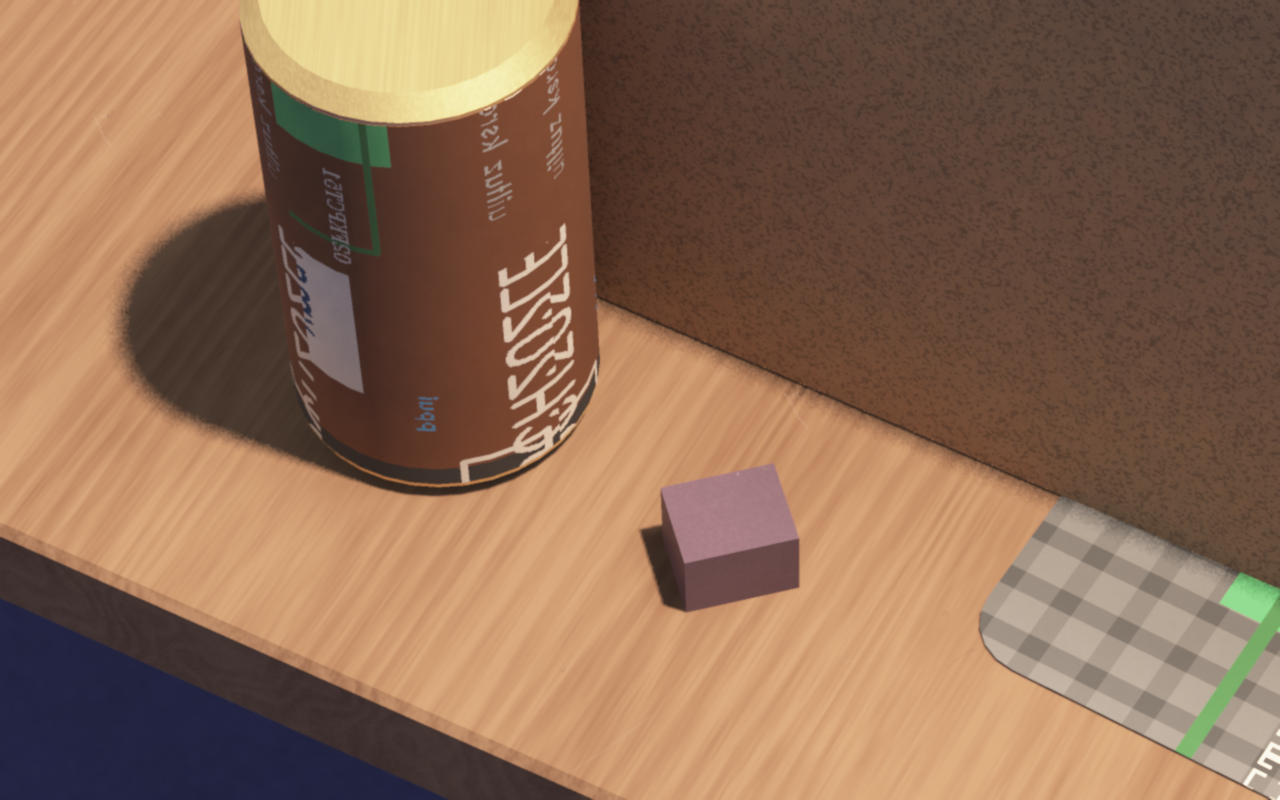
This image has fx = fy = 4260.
- d(pixel (289, 498), the can seen at (429, 226)): 9.5 cm.
- viewer distance to pixel (416, 398): 87.4 cm.
- the block seen at (730, 537) ↔ pixel (900, 395) distance: 5.5 cm.
- depth reading for the can seen at (429, 226): 83.1 cm.
